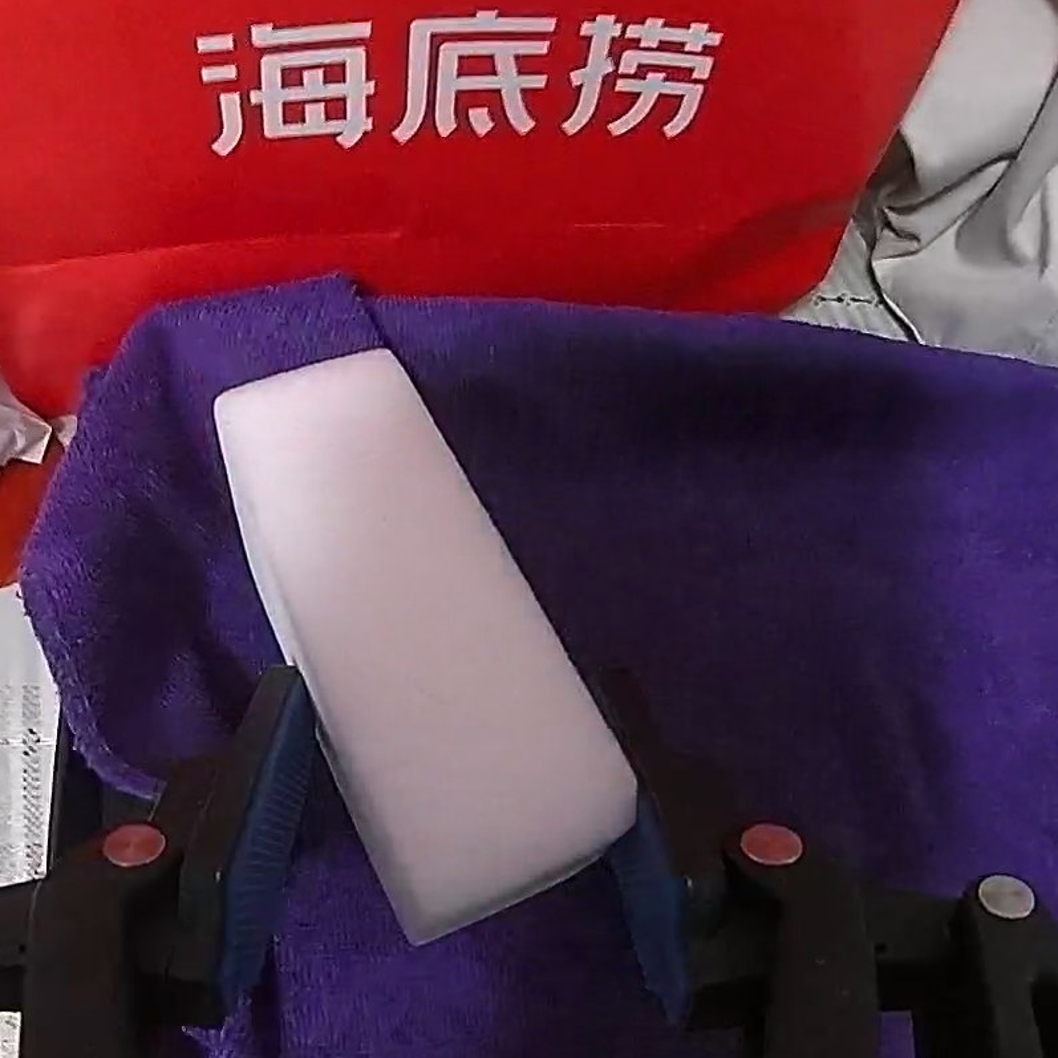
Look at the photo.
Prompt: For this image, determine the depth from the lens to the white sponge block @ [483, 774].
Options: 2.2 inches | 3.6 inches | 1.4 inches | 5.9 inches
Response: 3.6 inches

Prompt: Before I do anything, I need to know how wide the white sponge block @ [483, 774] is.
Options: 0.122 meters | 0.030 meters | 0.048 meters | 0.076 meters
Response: 0.030 meters

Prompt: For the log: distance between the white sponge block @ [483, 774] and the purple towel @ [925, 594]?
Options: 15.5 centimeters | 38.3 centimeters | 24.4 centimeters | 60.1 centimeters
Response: 15.5 centimeters

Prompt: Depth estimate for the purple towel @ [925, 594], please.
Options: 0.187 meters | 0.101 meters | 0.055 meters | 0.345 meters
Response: 0.187 meters

